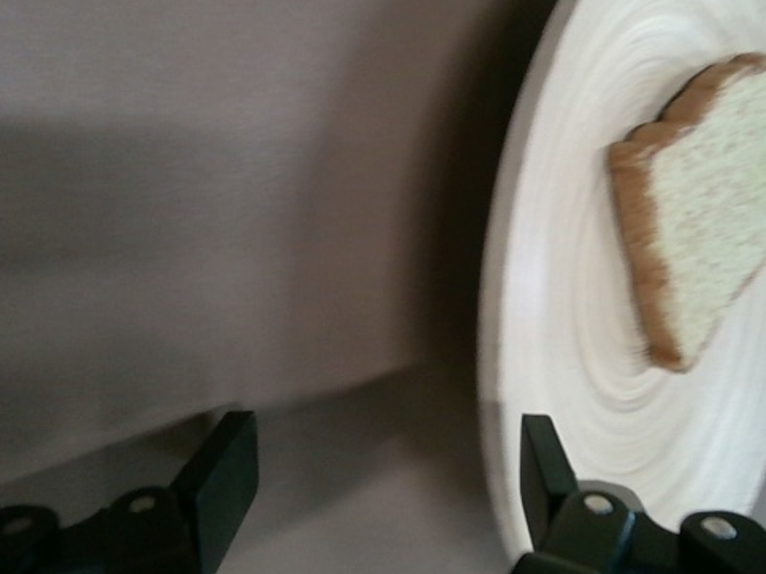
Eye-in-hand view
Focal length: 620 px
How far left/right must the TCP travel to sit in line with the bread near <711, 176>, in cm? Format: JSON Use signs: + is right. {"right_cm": 13.8}
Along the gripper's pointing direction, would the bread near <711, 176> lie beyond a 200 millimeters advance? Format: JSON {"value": false}
